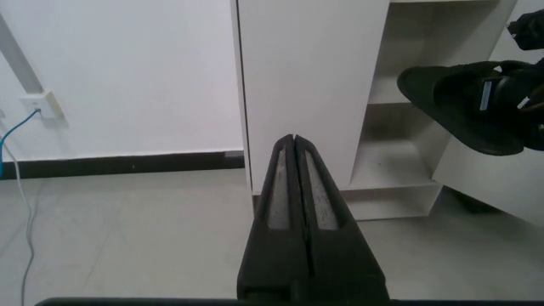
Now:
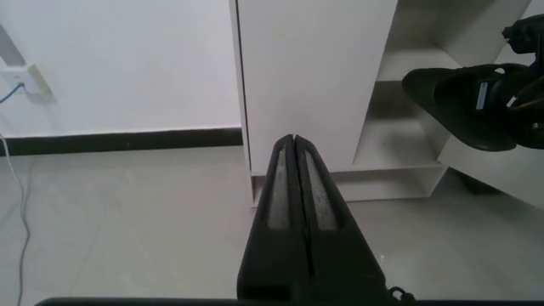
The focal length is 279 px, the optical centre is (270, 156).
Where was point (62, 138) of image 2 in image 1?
[71, 161]
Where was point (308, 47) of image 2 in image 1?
[303, 72]
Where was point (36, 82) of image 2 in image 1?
[52, 108]
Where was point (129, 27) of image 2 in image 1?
[140, 58]
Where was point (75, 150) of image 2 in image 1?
[82, 173]
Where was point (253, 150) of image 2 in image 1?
[254, 168]
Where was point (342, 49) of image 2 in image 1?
[334, 74]
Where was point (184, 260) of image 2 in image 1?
[185, 280]
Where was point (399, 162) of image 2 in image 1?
[395, 181]
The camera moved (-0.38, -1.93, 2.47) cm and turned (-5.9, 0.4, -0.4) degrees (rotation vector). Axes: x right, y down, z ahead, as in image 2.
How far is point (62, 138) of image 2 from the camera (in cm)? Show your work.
In image 1: (71, 161)
Lens distortion: small
Without the rotation = (71, 161) rotated by (5.9, -0.4, 0.4) degrees = (67, 131)
Shift in y = 131 - 138 = -7 px, too small to triangulate
Estimated depth: about 71.6 cm
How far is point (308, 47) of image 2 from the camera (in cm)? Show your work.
In image 1: (303, 72)
Lens distortion: small
Without the rotation = (303, 72) rotated by (5.9, -0.4, 0.4) degrees = (303, 40)
Shift in y = 40 - 47 = -7 px, too small to triangulate
Estimated depth: about 38.9 cm
